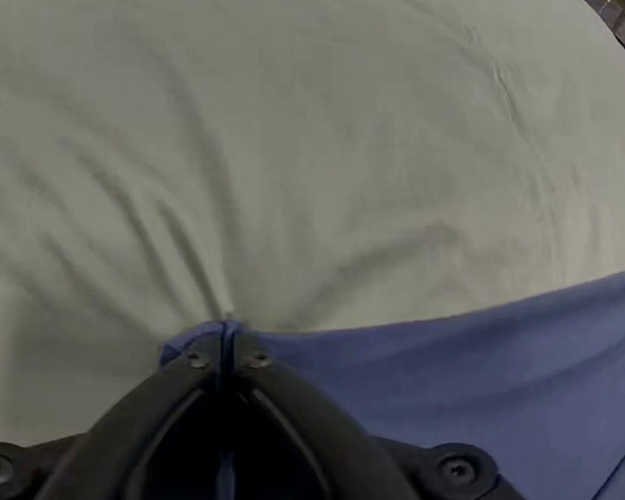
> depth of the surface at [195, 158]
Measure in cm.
The depth is 10.7 centimeters.
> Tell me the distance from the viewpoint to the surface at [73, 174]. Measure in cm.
Roughly 9.1 centimeters from the viewpoint.
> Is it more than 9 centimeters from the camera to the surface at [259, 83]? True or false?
true
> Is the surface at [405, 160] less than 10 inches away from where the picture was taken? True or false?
true
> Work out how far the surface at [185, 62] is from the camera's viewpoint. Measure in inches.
The camera is 4.5 inches from the surface at [185, 62].
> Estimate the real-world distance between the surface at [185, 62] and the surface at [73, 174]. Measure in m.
The distance is about 0.069 meters.
